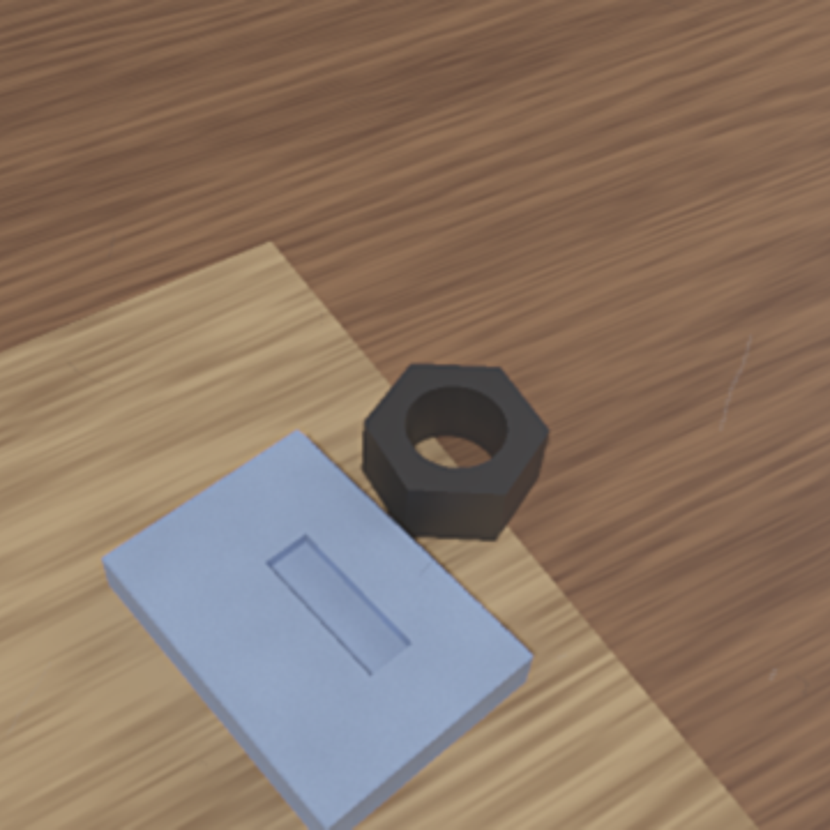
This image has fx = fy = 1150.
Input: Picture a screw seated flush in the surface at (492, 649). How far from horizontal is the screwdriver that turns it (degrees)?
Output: 90
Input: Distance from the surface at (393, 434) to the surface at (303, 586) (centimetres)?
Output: 4.2
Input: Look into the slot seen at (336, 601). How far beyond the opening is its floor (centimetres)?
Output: 0.4
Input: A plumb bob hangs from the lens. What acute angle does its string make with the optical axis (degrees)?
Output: 39
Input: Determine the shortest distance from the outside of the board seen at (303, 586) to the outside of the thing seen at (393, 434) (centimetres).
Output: 0.4
